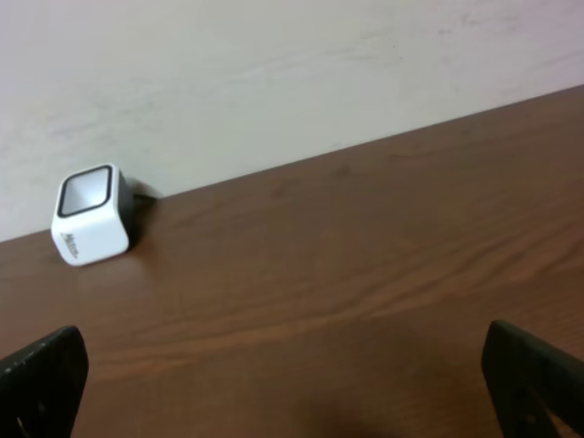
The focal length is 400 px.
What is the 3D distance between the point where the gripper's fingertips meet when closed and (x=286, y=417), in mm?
193

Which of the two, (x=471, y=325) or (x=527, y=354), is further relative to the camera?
(x=471, y=325)

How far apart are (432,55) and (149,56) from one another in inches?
14.99

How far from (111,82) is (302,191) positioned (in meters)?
0.296

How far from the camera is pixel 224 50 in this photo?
1.684 feet

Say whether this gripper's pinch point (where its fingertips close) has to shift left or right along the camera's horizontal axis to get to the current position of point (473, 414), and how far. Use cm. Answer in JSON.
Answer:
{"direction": "right", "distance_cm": 11.1}

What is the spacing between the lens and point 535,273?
12.32 inches

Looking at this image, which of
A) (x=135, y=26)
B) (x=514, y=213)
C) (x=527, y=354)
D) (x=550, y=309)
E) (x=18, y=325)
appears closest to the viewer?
(x=527, y=354)

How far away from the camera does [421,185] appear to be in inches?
18.12

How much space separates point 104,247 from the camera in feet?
1.578

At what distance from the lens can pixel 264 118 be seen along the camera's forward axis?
1.852 feet

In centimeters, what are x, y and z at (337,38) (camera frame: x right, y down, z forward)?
(6.0, -23.8, 51.9)

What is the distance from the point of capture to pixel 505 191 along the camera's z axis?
412 mm

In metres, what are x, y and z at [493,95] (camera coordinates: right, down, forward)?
(0.292, -0.180, 0.579)

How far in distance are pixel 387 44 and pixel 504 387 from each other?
0.522 meters

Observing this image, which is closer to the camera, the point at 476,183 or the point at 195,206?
the point at 476,183

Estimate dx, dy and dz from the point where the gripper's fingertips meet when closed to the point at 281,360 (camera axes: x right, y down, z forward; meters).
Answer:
(-0.005, 0.074, 0.206)

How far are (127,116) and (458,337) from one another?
1.616 ft

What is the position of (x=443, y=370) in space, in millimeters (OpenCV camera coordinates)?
(100, 100, 263)

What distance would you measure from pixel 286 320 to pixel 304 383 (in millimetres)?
64

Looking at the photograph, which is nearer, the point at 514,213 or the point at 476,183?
the point at 514,213

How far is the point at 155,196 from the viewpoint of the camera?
0.611 m

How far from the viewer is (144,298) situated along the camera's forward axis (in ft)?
1.346

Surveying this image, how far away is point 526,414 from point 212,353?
275 mm

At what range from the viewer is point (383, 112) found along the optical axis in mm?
576

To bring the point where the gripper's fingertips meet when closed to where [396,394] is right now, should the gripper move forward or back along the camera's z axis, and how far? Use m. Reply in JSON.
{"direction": "forward", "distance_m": 0.162}

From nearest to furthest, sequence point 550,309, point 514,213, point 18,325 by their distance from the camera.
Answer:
point 550,309, point 514,213, point 18,325
